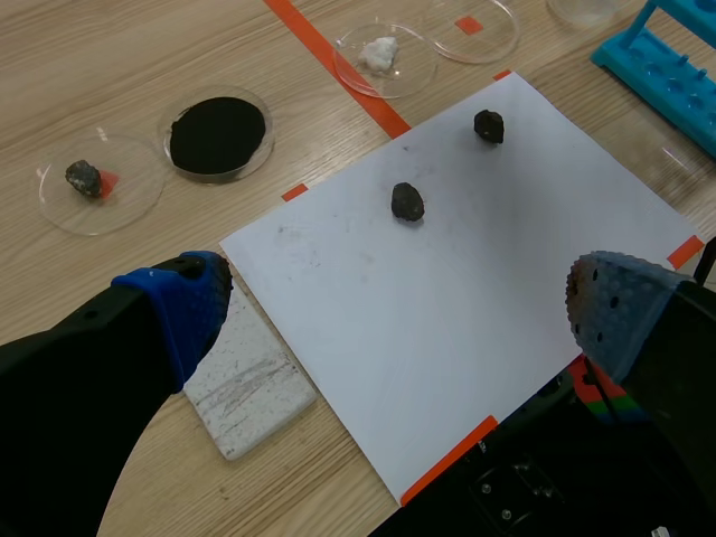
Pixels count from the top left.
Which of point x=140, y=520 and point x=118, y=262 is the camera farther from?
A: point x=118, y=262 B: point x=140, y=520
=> A
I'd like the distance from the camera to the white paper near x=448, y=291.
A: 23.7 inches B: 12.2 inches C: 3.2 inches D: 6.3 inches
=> B
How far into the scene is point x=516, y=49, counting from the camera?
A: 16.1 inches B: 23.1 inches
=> A
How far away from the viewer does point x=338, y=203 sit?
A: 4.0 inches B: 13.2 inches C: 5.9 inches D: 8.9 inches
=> B
